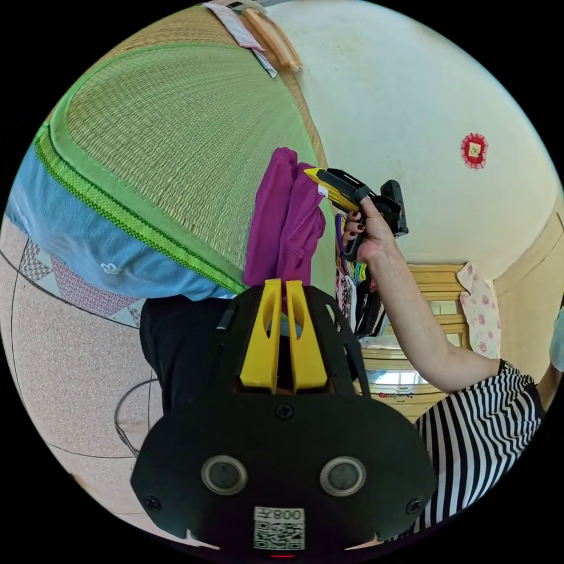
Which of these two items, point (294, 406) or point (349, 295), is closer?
point (294, 406)

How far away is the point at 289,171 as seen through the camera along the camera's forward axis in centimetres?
31.8

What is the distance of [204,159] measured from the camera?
14.7 cm

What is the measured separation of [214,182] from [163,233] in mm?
97

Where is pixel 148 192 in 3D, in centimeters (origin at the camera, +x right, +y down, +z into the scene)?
(-11.3, -7.8, 9.6)

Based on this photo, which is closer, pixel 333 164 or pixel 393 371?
pixel 333 164

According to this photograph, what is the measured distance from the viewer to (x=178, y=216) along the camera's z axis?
12.7cm

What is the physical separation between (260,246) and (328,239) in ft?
2.44

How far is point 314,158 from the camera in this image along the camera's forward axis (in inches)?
26.05

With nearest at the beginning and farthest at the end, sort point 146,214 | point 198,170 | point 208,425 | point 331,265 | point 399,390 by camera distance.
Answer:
point 208,425
point 146,214
point 198,170
point 331,265
point 399,390

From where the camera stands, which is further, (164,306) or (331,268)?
(331,268)

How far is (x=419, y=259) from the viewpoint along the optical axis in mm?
1721

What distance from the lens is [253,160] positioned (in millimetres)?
242

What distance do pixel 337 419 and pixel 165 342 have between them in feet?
0.79

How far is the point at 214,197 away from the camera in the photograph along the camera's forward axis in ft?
0.56

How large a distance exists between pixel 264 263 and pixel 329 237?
770 millimetres

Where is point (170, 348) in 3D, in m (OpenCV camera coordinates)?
(-0.154, 0.084, 0.185)

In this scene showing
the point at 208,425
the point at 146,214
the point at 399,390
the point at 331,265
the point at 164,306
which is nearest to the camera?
the point at 208,425

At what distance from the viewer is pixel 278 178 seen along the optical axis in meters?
0.28

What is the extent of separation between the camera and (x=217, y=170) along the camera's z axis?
169 millimetres

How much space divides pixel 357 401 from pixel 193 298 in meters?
0.22

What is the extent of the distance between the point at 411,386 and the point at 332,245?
1.83 m

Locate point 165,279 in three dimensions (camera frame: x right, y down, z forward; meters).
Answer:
(-0.135, -0.008, 0.160)
